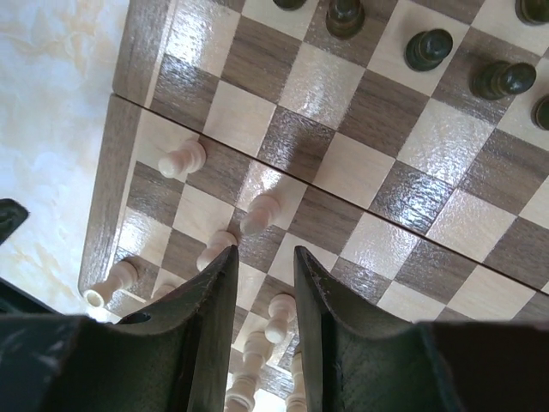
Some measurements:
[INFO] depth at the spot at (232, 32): 153 mm
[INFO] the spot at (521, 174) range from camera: 147 mm
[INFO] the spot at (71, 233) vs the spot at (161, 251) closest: the spot at (161, 251)
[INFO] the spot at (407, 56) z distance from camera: 140 mm
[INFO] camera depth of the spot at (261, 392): 227 mm
